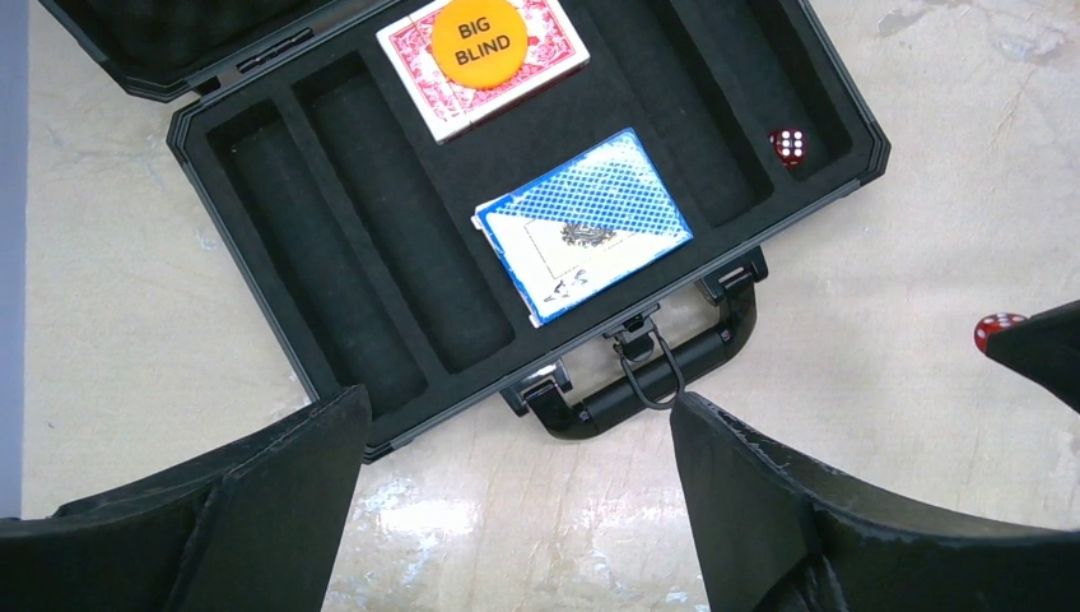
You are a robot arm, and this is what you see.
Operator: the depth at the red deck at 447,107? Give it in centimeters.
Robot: 28.0 centimeters
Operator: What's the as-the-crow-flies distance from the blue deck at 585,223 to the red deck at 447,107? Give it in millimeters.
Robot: 92 millimeters
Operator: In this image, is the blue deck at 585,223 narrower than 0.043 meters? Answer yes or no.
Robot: no
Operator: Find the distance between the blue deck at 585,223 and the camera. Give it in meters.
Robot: 0.277 meters
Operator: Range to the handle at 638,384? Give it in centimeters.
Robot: 31.6 centimeters
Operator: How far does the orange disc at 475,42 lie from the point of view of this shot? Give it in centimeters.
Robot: 27.9 centimeters
